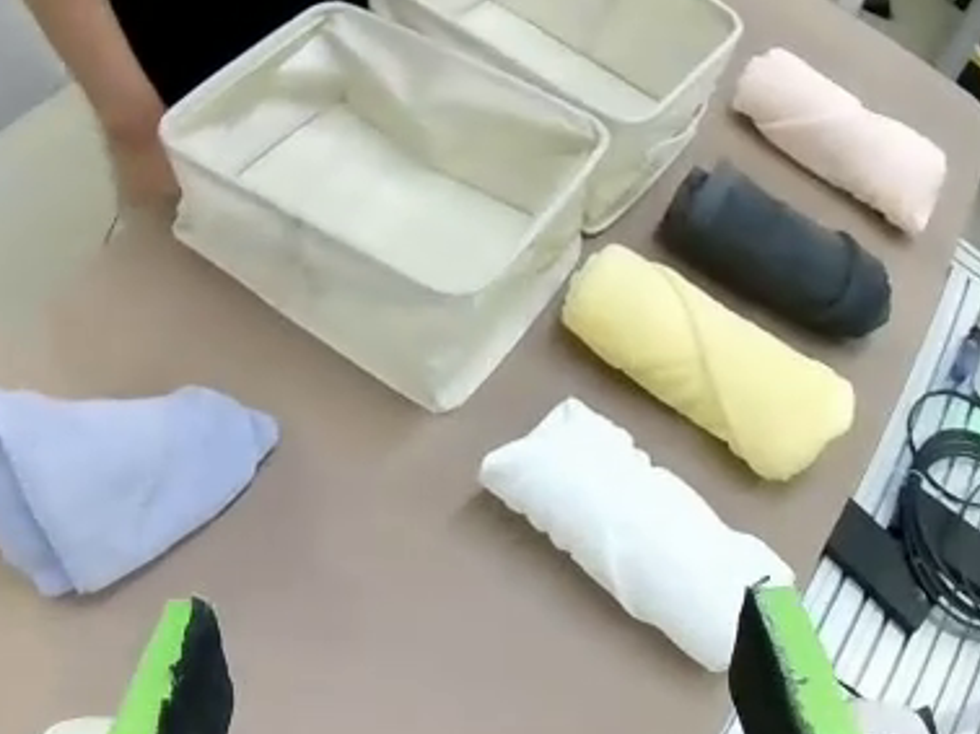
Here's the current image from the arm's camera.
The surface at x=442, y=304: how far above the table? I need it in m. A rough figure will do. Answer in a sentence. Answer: It's 0.13m up.
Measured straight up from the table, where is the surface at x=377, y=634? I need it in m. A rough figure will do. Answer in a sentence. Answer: Its height is 0.00m.
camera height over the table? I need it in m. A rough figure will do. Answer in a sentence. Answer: The camera is at 0.61m.
